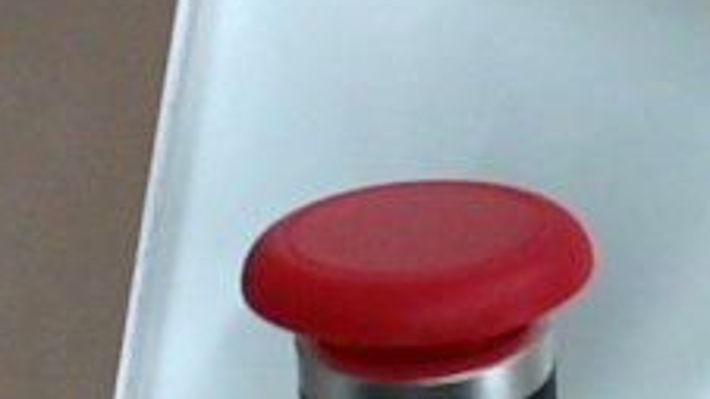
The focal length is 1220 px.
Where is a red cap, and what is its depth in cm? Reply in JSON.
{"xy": [409, 281], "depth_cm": 12.5}
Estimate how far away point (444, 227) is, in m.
0.137
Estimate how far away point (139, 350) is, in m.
0.182
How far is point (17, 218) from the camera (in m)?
0.329
